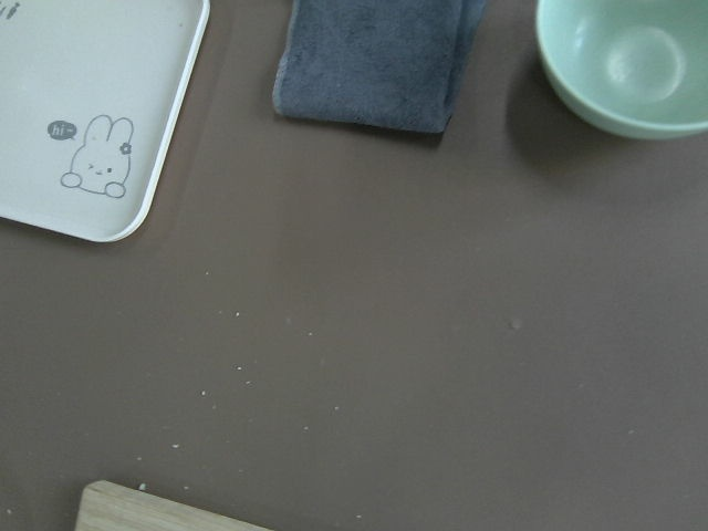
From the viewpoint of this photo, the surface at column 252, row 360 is 345mm away.
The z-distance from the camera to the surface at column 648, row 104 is 311mm.
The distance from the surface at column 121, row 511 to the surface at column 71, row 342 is 127mm.
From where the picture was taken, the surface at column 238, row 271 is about 357mm away.
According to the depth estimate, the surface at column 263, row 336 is 345mm from the camera.
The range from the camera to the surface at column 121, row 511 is 332mm.
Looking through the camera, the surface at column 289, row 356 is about 339mm away.
